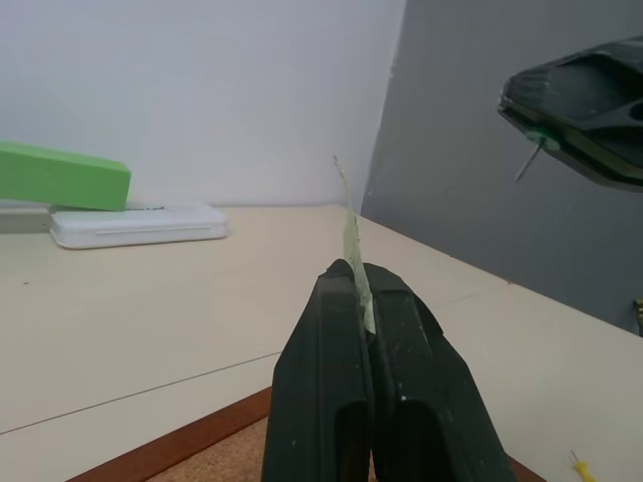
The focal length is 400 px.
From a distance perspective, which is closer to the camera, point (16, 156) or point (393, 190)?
point (16, 156)

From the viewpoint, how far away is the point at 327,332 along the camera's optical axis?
0.065m

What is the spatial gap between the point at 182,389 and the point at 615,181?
0.811 feet

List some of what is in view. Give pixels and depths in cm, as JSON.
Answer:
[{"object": "small yellow pushpin", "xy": [579, 466], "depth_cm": 25.1}, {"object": "green-headed pushpin", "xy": [543, 141], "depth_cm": 9.1}]

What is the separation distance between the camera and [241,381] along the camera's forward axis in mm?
266

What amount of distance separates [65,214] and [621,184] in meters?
0.475

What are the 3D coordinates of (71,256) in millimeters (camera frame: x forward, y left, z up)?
(394, 253, -14)

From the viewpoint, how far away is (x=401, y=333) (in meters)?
0.065

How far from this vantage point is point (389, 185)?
84.8 cm

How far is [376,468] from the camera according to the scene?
6.3 centimetres

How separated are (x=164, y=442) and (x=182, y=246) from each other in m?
0.309

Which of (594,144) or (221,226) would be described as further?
(221,226)

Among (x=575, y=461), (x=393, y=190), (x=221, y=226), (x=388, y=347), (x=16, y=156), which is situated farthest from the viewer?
(x=393, y=190)

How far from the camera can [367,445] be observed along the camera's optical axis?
5.8 cm

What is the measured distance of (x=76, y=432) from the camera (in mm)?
205

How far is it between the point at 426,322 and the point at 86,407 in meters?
0.231

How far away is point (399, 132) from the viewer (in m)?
0.818

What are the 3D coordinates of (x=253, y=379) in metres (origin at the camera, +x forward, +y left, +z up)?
(0.270, 0.048, -0.093)
